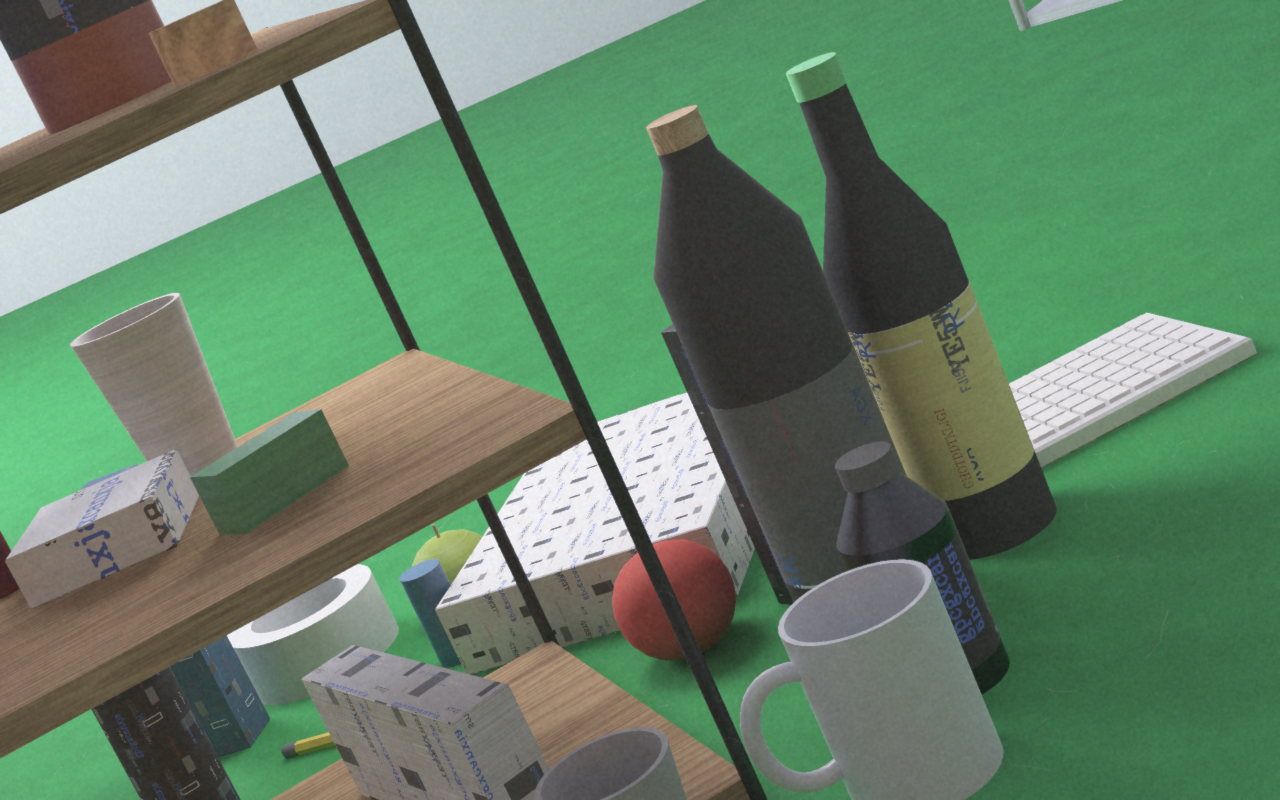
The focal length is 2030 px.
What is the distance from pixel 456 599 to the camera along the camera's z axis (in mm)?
1332

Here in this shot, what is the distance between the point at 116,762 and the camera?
1.473 meters

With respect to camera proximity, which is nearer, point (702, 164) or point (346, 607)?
point (702, 164)

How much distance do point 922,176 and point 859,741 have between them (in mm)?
1271

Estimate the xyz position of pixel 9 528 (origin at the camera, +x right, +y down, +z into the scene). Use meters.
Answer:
(-0.739, 0.151, 2.379)

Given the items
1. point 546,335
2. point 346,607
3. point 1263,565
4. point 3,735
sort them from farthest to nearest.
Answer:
point 346,607
point 1263,565
point 546,335
point 3,735

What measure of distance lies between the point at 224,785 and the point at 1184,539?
0.603m

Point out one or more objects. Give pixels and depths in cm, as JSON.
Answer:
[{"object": "bottle", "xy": [762, 345], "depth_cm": 108.8}]

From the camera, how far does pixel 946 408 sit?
115.6cm

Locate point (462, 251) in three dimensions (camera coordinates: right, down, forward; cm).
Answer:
(-25.0, -20.9, 285.5)

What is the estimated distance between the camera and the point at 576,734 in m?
1.149

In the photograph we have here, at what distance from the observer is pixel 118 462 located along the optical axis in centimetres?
247.5

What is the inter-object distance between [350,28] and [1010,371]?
700 mm

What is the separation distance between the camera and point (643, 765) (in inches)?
37.22

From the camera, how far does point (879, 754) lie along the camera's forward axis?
938 millimetres

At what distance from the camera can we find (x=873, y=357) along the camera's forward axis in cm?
116.1

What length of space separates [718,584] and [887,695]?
0.930 feet

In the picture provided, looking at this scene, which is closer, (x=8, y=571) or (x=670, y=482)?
(x=8, y=571)
